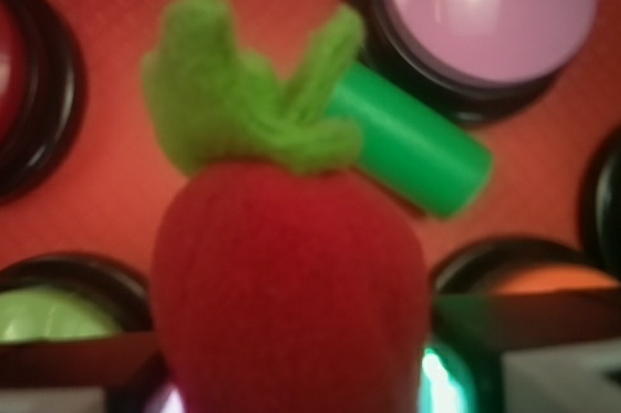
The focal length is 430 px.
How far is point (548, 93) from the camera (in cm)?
16.5
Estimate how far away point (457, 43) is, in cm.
12.9
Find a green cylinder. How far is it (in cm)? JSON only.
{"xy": [417, 152], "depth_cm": 13.4}
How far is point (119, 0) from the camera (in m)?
0.15
